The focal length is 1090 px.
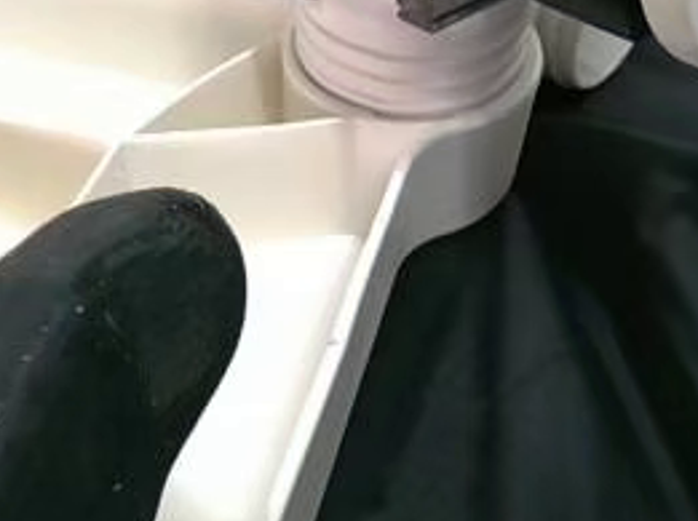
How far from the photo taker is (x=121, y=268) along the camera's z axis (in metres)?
0.08

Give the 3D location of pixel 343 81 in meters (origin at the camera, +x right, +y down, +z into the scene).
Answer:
(-0.001, -0.030, 0.181)

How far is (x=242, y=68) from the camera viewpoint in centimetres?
19.5

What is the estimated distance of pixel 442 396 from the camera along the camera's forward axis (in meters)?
0.17

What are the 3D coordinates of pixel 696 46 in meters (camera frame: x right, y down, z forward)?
(0.042, -0.026, 0.127)

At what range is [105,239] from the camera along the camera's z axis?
82mm

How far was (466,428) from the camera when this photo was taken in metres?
0.17

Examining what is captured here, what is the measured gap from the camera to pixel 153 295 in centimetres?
8.2

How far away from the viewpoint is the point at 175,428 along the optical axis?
8.9cm

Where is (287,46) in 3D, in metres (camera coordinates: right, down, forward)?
(-0.011, -0.038, 0.192)

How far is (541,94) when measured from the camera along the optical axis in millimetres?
220

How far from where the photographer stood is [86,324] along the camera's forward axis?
7.3 centimetres
